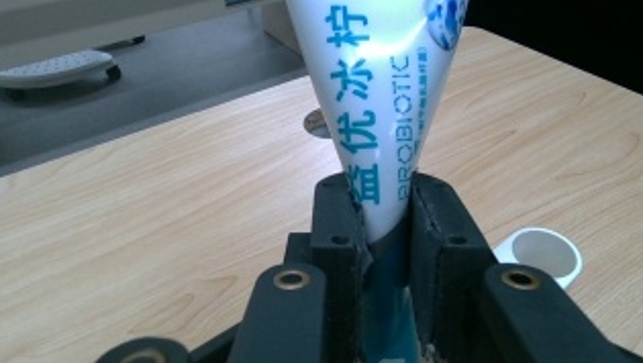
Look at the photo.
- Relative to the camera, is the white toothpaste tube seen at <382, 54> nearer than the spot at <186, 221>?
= yes
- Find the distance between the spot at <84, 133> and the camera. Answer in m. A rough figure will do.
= 1.48
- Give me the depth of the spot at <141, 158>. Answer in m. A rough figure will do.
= 0.35
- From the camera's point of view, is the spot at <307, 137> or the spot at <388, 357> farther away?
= spot at <307, 137>
